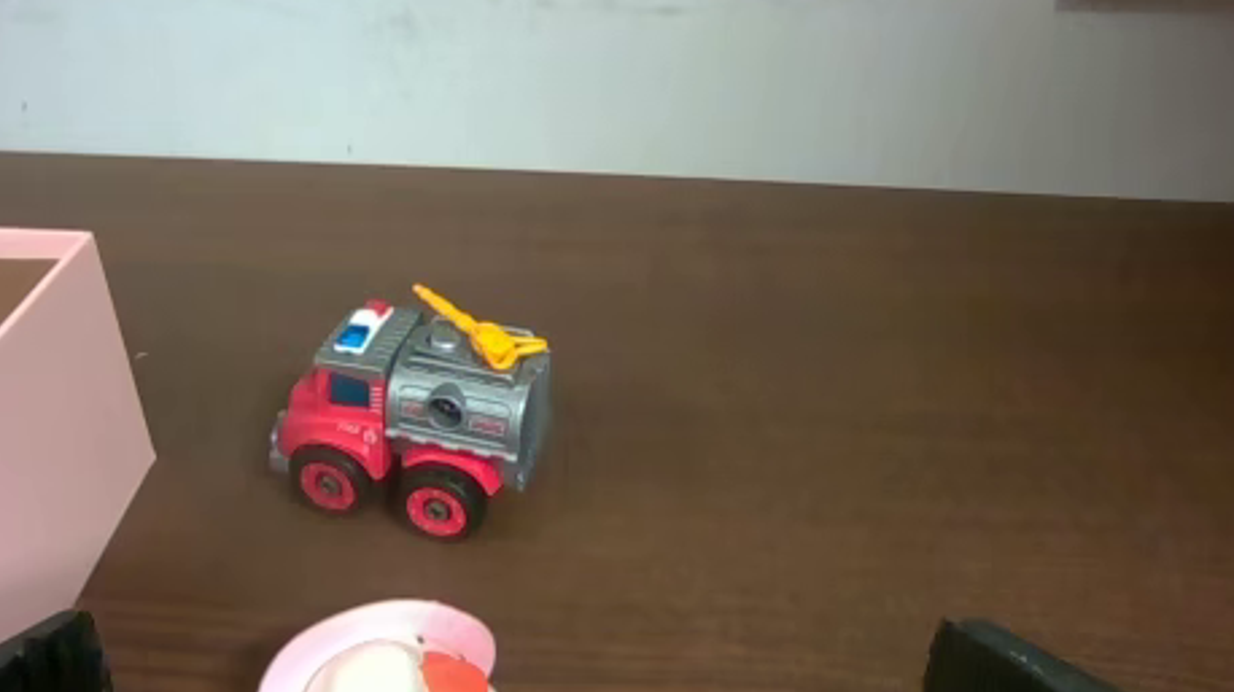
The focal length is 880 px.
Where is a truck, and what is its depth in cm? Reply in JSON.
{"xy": [413, 418], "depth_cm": 30.5}
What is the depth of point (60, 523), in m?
0.286
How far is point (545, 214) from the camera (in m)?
0.564
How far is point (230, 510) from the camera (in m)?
0.336
